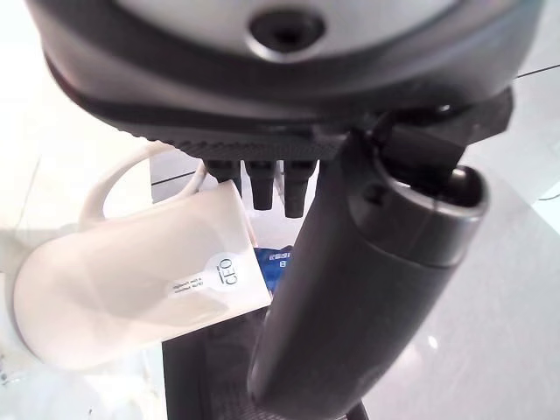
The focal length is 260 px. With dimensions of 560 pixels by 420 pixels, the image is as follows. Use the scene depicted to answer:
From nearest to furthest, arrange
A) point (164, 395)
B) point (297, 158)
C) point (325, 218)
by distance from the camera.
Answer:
point (325, 218) → point (297, 158) → point (164, 395)

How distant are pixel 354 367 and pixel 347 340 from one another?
11mm

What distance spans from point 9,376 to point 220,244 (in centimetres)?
10.2

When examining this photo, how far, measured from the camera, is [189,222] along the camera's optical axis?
0.481ft

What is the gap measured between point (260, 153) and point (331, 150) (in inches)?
0.80

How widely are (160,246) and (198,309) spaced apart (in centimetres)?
3.9

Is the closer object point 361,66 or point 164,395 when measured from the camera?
point 361,66

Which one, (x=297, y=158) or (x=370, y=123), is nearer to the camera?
(x=370, y=123)

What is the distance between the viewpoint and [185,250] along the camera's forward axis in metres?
0.142

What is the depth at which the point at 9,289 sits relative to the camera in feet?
0.396

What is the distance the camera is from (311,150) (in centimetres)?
7.4

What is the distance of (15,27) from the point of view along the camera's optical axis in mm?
186

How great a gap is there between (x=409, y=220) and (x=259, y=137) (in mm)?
35

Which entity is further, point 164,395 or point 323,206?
point 164,395

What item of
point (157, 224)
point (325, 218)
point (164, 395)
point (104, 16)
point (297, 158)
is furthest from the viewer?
point (164, 395)

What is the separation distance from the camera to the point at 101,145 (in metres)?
0.259

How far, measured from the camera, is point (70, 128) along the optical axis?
217 millimetres

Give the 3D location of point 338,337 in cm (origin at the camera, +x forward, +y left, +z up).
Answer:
(7.0, -1.5, -3.1)

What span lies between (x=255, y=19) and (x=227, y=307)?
13.1 centimetres

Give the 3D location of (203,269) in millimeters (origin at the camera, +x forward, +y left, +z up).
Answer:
(141, 42, -27)

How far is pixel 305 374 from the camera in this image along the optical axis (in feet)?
0.283

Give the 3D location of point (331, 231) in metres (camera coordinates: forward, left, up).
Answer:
(0.061, -0.011, -0.003)

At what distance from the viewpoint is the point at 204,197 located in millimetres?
154
